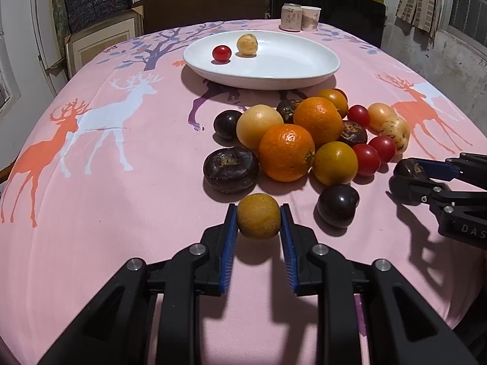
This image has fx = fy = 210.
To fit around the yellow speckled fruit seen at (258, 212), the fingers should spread 0.9 inches.
